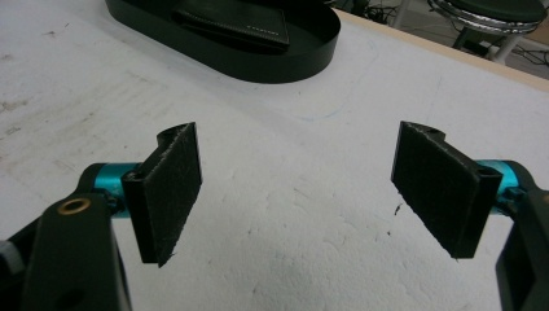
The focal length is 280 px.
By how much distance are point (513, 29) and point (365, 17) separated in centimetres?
111.4

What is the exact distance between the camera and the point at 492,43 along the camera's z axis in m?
1.664

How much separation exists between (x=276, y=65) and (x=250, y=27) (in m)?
0.058

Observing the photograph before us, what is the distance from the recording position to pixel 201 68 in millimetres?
271

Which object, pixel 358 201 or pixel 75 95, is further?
pixel 75 95

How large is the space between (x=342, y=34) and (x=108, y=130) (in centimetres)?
27.6

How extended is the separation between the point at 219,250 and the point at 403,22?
6.995ft

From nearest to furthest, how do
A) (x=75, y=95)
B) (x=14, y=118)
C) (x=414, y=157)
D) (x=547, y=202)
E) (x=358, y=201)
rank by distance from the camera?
(x=547, y=202), (x=414, y=157), (x=358, y=201), (x=14, y=118), (x=75, y=95)

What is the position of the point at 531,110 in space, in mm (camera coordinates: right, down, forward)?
(250, -43, 271)

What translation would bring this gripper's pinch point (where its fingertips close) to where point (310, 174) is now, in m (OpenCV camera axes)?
(0.017, 0.007, 0.087)

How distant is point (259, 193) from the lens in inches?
7.29

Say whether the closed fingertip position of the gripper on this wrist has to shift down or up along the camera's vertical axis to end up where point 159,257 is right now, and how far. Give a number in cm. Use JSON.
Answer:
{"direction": "down", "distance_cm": 2.2}

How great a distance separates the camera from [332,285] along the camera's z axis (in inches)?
5.96

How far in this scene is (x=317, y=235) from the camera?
170 millimetres

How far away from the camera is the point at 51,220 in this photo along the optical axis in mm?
62

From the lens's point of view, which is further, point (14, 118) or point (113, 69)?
point (113, 69)

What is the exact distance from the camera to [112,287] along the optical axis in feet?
0.155

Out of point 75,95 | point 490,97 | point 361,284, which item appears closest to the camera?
point 361,284

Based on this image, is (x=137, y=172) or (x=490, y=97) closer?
(x=137, y=172)

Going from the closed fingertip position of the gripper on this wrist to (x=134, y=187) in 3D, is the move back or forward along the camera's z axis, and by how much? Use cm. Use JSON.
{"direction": "back", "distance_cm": 3.8}

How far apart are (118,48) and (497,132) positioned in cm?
36.5

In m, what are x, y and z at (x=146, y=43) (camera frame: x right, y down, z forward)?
(-0.133, -0.117, 0.292)

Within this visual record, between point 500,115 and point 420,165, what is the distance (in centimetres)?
23.4

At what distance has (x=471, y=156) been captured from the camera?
0.224 metres

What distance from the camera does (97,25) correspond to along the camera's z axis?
307 millimetres

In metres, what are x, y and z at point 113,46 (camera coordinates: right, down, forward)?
(-0.163, -0.111, 0.284)

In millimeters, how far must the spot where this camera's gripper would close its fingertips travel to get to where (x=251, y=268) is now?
73
